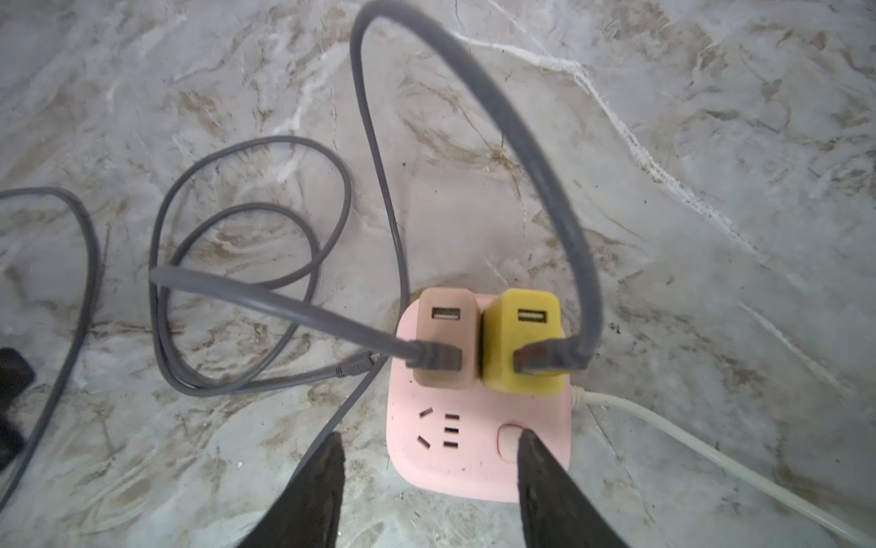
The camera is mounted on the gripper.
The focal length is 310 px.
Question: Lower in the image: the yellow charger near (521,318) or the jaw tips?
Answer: the jaw tips

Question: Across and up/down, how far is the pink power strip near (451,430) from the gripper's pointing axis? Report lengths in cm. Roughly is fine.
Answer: right 1 centimetre, then down 5 centimetres

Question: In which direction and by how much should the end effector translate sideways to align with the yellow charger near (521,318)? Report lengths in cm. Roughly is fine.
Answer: right 4 centimetres

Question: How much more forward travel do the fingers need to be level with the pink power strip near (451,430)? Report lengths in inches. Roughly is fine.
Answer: approximately 2 inches

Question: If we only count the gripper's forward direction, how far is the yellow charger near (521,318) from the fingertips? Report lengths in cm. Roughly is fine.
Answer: approximately 5 centimetres

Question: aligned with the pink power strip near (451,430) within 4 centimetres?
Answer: no

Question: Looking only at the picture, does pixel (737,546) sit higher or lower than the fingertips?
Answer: lower

